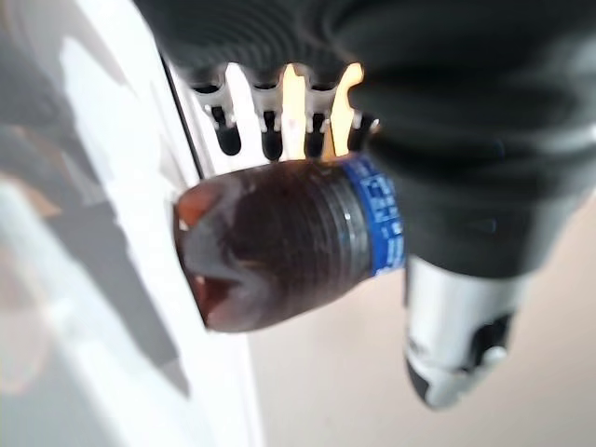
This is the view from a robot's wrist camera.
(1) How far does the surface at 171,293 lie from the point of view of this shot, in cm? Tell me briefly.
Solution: 9.7 centimetres from the camera.
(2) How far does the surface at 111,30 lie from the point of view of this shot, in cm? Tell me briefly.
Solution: 11.5 centimetres from the camera.
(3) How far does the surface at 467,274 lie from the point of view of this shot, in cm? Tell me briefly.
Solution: 6.1 centimetres from the camera.
